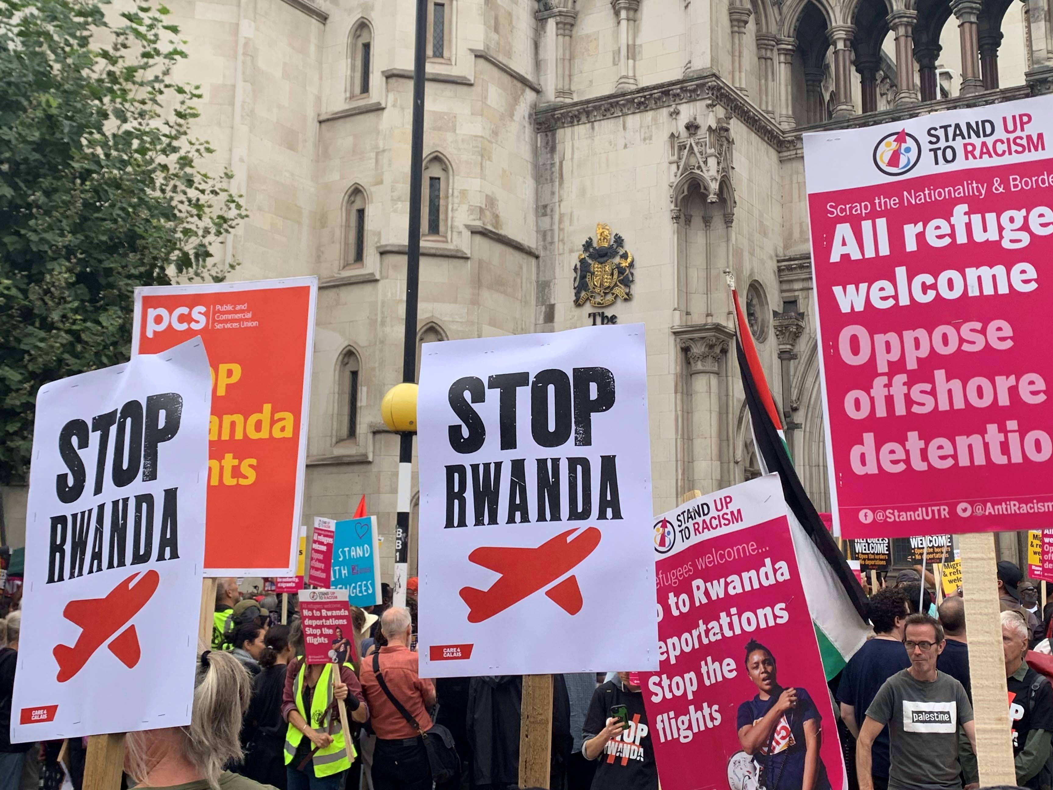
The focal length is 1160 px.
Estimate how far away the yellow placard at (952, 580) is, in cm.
1211.7
